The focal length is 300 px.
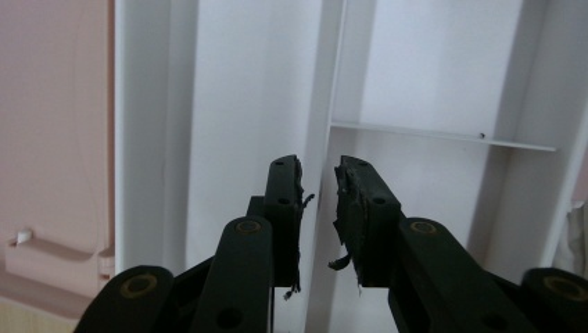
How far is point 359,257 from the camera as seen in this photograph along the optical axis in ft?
0.254

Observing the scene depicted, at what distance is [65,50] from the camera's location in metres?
0.150

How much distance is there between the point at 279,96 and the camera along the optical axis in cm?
16.8

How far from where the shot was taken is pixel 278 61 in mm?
165

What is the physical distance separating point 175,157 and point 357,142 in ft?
0.341

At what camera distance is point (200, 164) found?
182mm

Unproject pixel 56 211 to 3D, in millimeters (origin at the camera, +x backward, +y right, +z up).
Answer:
(-168, -134, -25)

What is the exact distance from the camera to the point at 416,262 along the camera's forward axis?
0.061m

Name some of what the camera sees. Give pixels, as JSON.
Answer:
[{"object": "long divider", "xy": [326, 104]}]

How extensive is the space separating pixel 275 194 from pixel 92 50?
0.130 meters

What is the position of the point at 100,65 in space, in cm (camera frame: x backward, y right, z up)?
(-14.7, -9.5, 5.0)

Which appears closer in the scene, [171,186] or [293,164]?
[293,164]

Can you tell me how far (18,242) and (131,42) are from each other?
142 mm

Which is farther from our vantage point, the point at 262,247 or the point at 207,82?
the point at 207,82

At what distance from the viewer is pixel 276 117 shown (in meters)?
0.171

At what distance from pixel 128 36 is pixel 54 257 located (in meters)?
0.129

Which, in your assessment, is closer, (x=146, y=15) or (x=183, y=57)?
(x=146, y=15)

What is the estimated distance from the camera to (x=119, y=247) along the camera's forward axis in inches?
5.23
